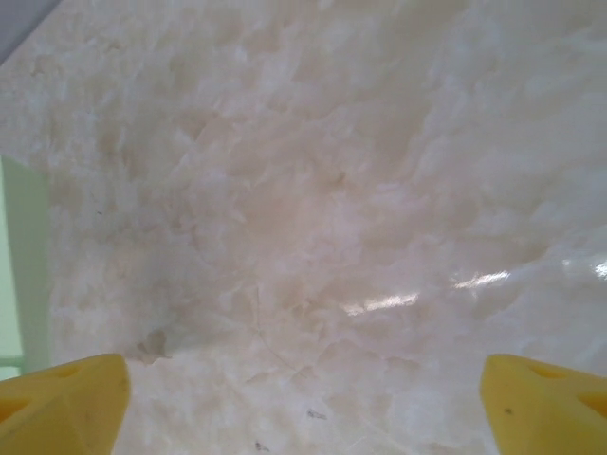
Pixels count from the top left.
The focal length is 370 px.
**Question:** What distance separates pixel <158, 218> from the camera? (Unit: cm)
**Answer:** 32.2 centimetres

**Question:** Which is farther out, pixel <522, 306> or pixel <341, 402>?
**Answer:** pixel <341, 402>

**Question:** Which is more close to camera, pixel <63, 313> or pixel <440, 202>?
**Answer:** pixel <440, 202>

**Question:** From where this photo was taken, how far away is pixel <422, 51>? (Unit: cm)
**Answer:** 22.1 centimetres

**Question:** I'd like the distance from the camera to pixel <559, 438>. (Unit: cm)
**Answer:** 6.6 centimetres

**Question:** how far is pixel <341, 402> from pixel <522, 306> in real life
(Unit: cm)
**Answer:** 11.8 centimetres

